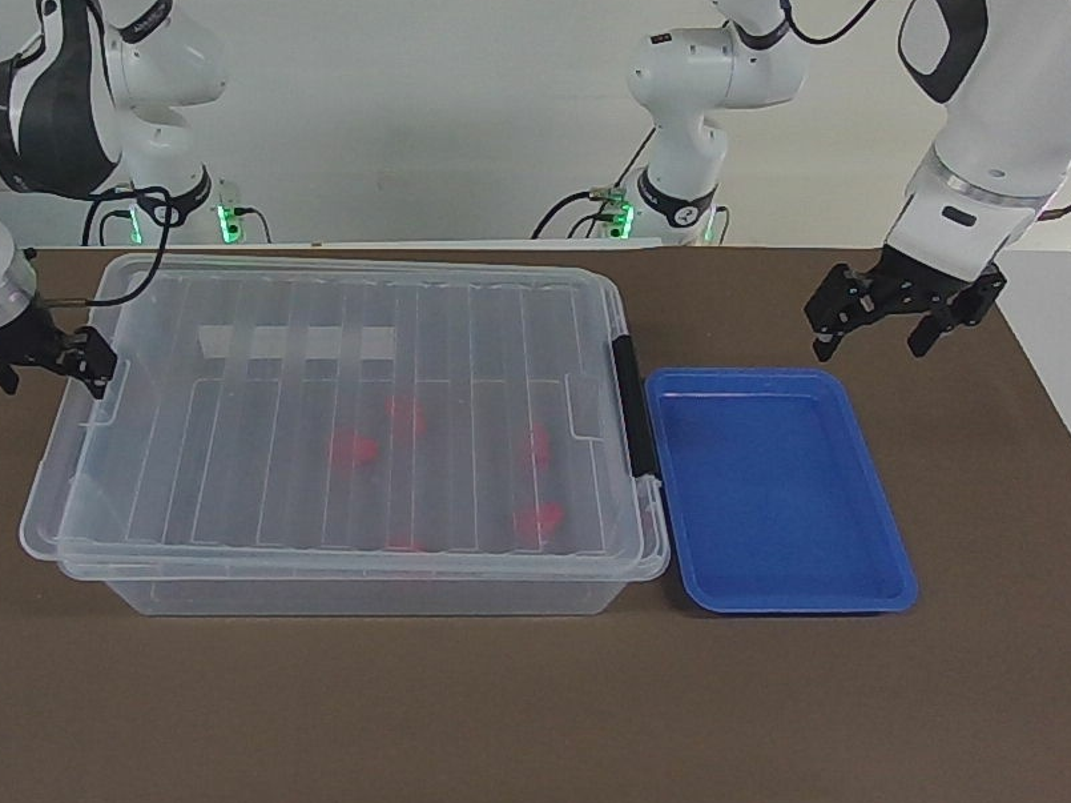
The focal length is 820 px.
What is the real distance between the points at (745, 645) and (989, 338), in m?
0.641
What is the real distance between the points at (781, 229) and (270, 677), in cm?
179.3
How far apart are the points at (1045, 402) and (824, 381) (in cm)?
31.1
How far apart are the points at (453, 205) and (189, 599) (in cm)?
133.5
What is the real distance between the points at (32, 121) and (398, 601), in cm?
59.1
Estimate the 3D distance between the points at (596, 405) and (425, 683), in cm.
34.8
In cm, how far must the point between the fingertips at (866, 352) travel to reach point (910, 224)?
21.1
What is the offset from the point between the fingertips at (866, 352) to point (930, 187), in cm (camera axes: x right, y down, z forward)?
-4.9, -10.6, -17.6
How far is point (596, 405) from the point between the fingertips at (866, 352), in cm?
26.0
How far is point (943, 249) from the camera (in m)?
0.564
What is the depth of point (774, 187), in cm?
197.3
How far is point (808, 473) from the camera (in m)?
1.019
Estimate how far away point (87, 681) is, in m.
0.860
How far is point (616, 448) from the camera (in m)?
0.857
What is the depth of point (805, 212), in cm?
204.9
